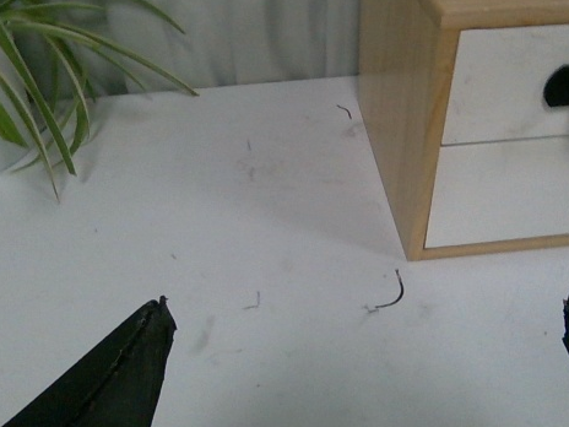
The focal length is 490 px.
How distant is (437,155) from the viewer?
12.54 inches

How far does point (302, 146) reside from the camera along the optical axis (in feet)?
1.738

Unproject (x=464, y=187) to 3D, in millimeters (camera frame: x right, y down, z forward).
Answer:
(127, -19, 339)

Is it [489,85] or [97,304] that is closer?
[489,85]

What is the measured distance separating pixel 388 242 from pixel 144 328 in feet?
1.132

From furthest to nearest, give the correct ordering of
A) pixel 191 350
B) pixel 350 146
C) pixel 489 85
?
1. pixel 350 146
2. pixel 191 350
3. pixel 489 85

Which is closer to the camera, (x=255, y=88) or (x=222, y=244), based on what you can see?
(x=222, y=244)

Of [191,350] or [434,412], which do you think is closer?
[434,412]

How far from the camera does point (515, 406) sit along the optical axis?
303 millimetres

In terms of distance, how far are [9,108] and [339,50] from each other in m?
0.373

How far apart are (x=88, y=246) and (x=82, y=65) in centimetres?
26.9

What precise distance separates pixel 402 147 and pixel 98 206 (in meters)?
0.292

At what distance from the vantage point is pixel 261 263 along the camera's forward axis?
0.410 m

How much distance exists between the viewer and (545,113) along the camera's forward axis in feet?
0.985

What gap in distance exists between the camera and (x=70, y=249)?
1.433 feet

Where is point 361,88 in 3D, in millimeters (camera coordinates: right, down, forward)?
(89, -144, 558)

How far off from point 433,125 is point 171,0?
38.1cm

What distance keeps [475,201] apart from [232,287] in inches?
7.74

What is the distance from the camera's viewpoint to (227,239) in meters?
0.432

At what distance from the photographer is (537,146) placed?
319 millimetres

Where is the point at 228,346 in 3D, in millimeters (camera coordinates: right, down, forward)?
(-39, 94, 353)

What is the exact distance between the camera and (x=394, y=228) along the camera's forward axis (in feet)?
1.400

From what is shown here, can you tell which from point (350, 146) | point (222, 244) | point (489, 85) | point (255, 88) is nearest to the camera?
point (489, 85)
